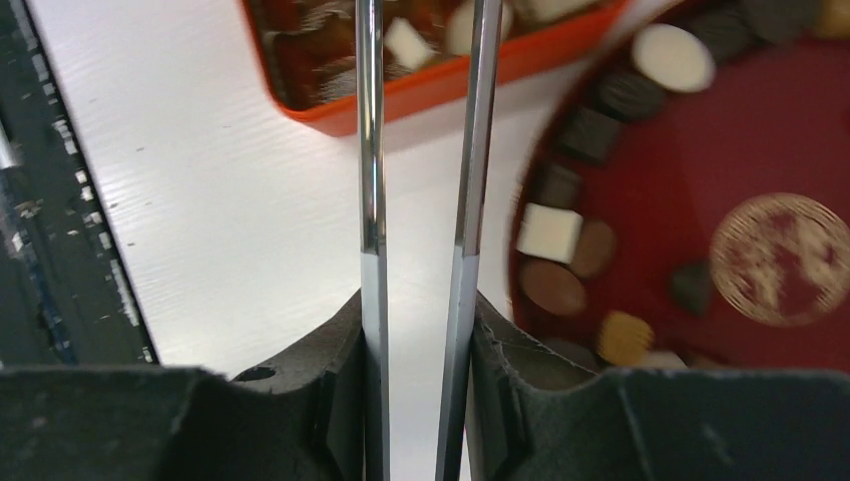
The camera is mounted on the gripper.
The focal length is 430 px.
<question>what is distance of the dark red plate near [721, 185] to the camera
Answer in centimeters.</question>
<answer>approx. 23.6 cm</answer>
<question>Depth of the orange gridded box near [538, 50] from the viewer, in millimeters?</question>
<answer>approx. 206 mm</answer>
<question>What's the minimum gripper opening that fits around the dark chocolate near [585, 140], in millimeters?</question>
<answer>approx. 27 mm</answer>
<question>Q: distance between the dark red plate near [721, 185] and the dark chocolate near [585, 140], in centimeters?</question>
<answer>approx. 8.0 cm</answer>
